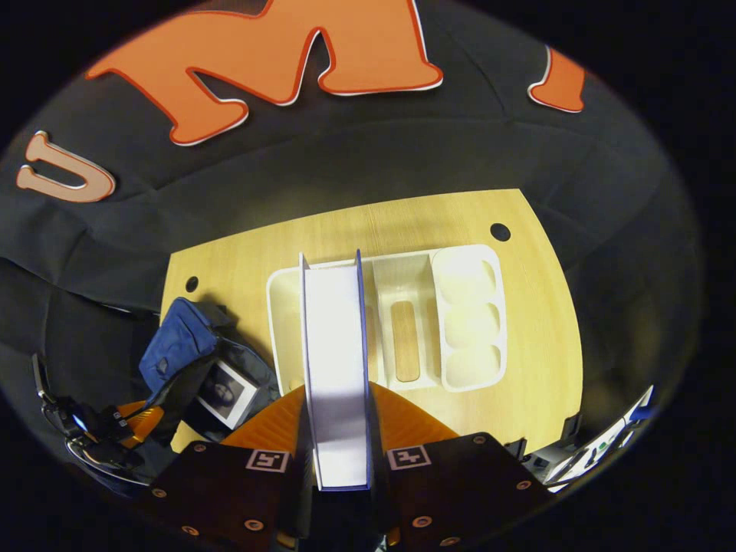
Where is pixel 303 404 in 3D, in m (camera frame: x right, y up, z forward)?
(-0.032, -0.079, 0.113)

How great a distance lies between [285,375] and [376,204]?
0.48 m

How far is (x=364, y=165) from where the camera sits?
0.39 meters

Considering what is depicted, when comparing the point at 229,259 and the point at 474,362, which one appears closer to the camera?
the point at 474,362

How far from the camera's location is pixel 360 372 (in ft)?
0.41

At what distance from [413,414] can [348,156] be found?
0.40 m

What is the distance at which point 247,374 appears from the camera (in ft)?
1.42

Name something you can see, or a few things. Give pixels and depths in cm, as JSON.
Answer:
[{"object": "white bookshelf", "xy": [467, 307], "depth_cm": 31.7}]

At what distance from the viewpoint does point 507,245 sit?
0.50 metres

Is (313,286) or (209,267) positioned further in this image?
(209,267)

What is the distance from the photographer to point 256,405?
16.60 inches

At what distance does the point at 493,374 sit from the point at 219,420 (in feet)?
1.88

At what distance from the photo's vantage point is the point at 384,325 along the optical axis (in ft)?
1.55

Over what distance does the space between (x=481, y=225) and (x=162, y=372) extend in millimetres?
847

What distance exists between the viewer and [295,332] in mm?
446

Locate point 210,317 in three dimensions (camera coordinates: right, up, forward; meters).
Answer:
(-0.346, -0.105, 0.459)

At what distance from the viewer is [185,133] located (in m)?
0.21

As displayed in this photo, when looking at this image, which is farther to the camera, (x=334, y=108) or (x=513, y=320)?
(x=513, y=320)
